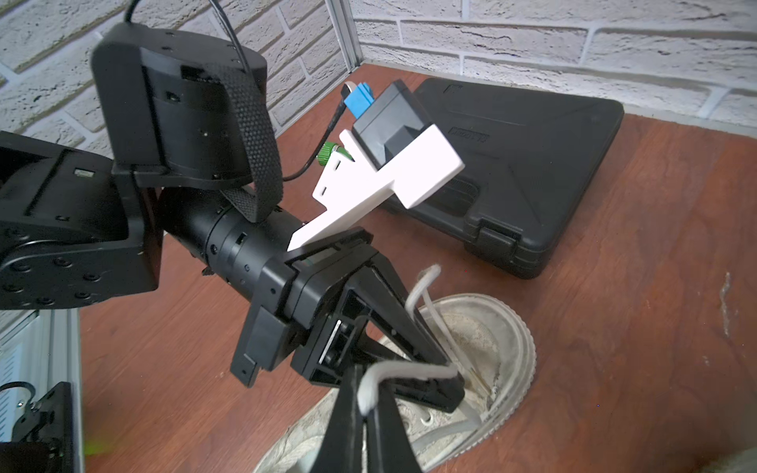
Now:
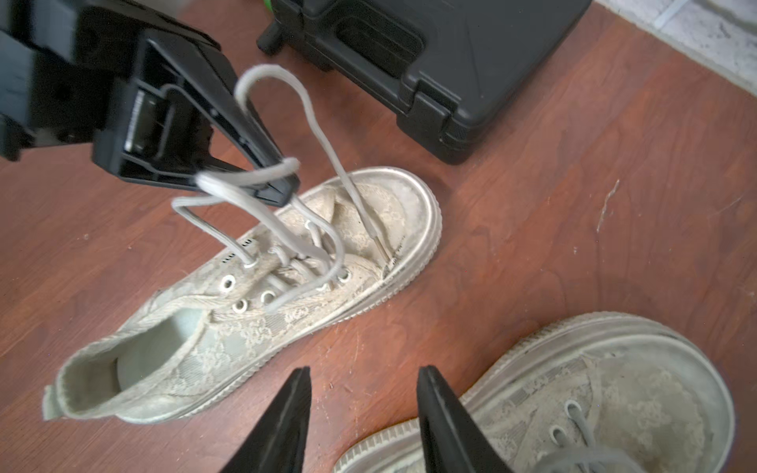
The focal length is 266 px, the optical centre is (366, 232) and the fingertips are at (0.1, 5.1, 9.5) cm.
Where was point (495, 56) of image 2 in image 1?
[544, 189]
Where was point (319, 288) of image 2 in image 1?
[428, 424]
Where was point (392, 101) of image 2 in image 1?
[459, 234]
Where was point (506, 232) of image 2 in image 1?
[610, 344]
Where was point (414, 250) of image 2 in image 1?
[513, 377]
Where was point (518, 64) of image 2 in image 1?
[568, 192]
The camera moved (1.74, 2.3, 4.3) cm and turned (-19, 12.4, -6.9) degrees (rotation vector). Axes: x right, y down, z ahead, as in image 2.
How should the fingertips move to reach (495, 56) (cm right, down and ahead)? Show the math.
In image 1: (544, 189)
Lens distortion: small, but non-square pixels can throw off triangulation
Depth ≈ 19.2 cm
Right of the camera ≈ 9.4 cm
Down from the camera ≈ -11.9 cm
From the fingertips = (right, down, depth) − fingertips = (9.4, -11.9, 19.2) − (0.1, 5.1, 9.5) = (9.3, -17.0, 9.7) cm
Would closing now pinch that exact spot? no
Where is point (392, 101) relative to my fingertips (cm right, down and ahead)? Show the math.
In image 1: (459, 234)
Lens distortion: small, but non-square pixels can throw off triangulation
Depth ≈ 22.0 cm
Right of the camera ≈ 2.2 cm
Down from the camera ≈ -10.1 cm
From the fingertips = (right, down, depth) − fingertips = (2.2, -10.1, 22.0) − (0.1, 5.1, 9.5) = (2.1, -15.2, 12.5) cm
Would closing now pinch that exact spot? no
